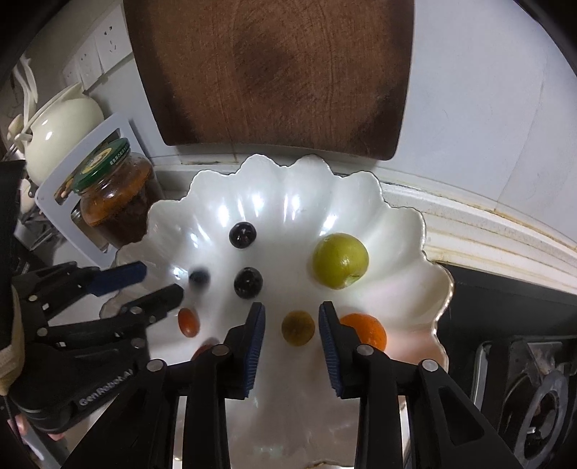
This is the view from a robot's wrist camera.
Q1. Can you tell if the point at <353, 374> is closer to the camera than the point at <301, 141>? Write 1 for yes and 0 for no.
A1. 1

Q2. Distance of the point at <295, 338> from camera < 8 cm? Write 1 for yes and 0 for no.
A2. 0

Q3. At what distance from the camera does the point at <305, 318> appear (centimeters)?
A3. Approximately 16.5 cm.

